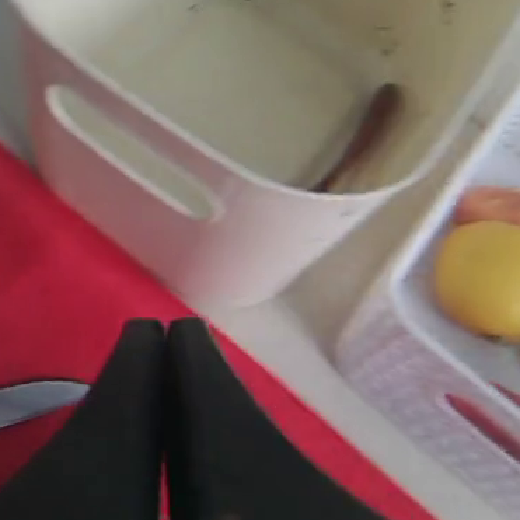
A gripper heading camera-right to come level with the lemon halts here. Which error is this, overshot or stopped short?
Stopped short
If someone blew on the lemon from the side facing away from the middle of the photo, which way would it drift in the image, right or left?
Left
